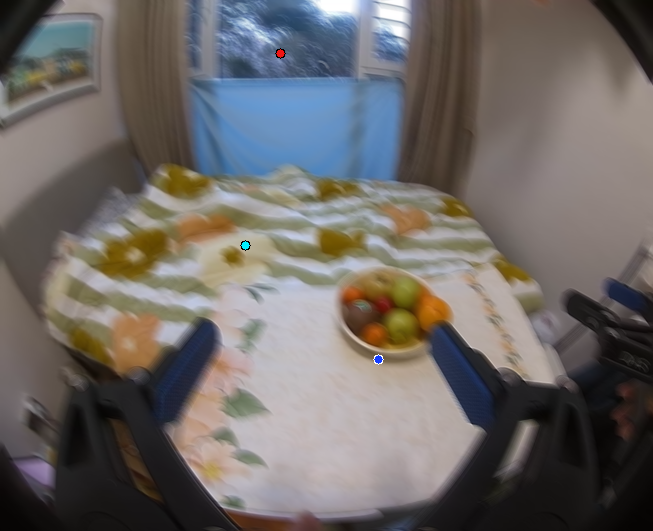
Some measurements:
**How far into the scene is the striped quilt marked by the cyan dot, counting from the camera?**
Roughly 83.8 cm

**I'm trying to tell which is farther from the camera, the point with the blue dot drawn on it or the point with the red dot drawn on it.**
The point with the red dot drawn on it

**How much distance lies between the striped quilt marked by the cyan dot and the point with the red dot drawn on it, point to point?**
Roughly 119.9 cm

